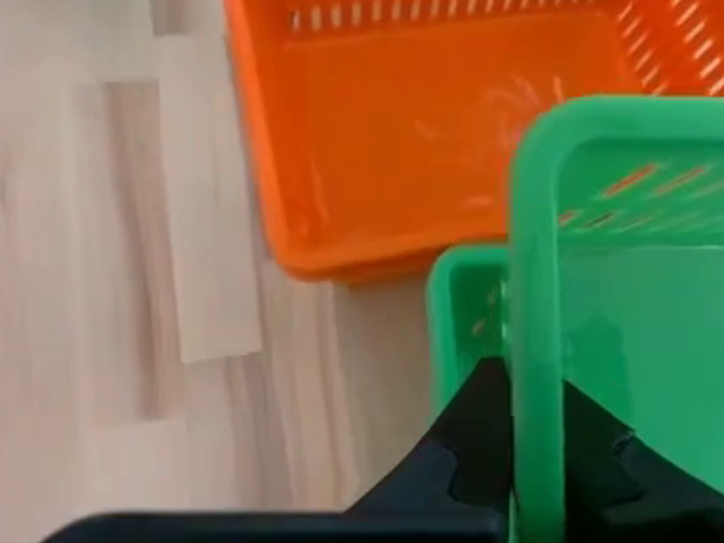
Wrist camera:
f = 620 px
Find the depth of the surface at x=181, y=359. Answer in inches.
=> 13.5 in
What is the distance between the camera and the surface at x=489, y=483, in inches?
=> 2.5 in
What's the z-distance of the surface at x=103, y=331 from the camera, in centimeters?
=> 34.6 cm
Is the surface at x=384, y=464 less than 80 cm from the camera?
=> Yes
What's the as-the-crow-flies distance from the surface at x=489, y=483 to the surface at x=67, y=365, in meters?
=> 0.322 m
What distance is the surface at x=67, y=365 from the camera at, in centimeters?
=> 34.0 cm
